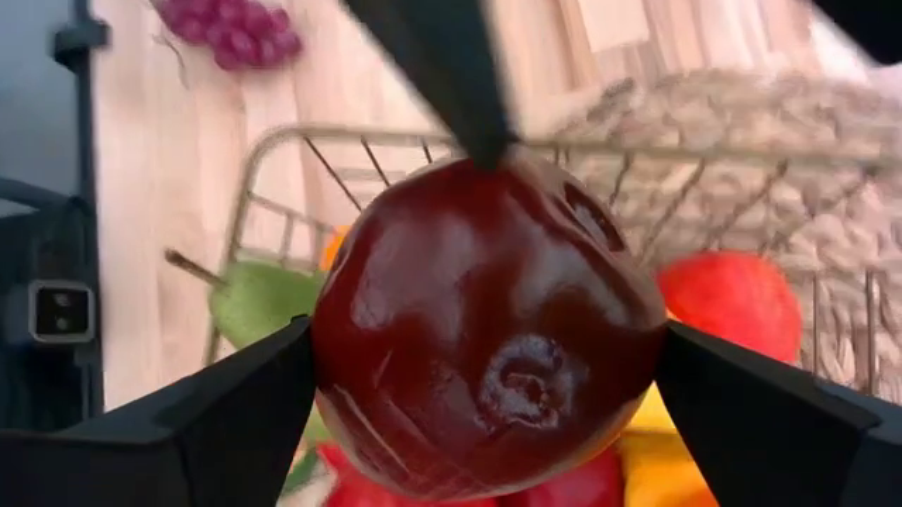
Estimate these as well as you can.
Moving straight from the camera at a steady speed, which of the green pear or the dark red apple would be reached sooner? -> the dark red apple
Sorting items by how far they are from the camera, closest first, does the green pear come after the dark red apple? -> yes
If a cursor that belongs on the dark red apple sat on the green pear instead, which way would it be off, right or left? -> left
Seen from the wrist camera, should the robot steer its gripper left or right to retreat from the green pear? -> right
